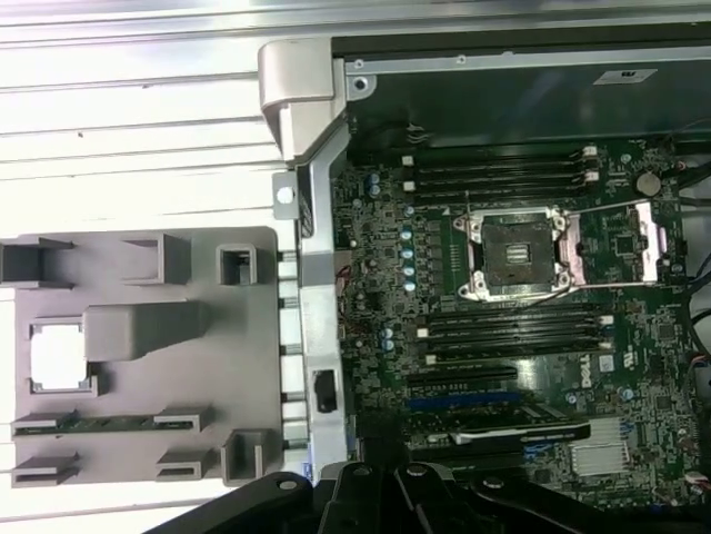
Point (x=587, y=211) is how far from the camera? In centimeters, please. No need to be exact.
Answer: 37 cm.
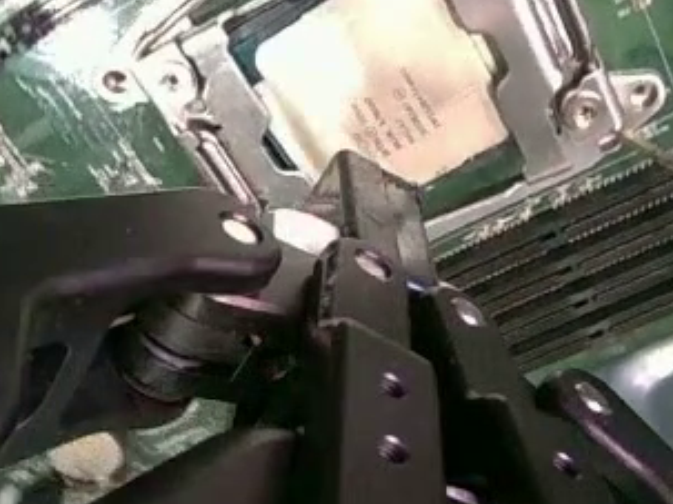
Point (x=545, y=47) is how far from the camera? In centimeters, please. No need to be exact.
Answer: 18 cm.
